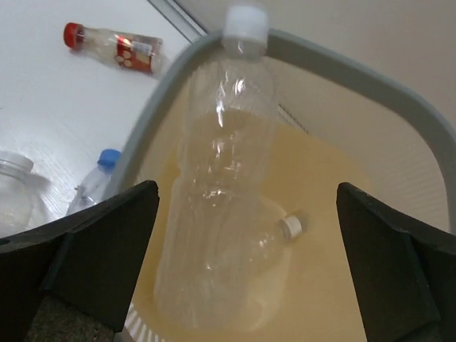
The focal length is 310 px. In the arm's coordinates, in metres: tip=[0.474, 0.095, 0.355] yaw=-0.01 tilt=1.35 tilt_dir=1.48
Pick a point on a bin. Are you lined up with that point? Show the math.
Bin: pixel (442, 152)
Where the gripper would land if it went straight down: (179, 264)
Offset right in the image: about 0.188 m
Offset up in the image: about 0.068 m
Image right, in the arm's axes = (cos(yaw), sin(yaw)) = (cos(-0.01), sin(-0.01)) = (1.000, -0.010)
Image up, in the arm's axes = (-sin(yaw), cos(yaw)) = (0.010, 1.000)
Move = offset right * image right + offset up * image up = 0.188 * (1.000, -0.010) + 0.068 * (0.010, 1.000) = (0.189, 0.066) m
Target = tip + move = (0.474, 0.095) + (0.189, 0.066) = (0.663, 0.161) m
Length of the move = sqrt(0.189^2 + 0.066^2) = 0.200 m
Lined up (within 0.02 m)? 0.200 >= 0.02, so no
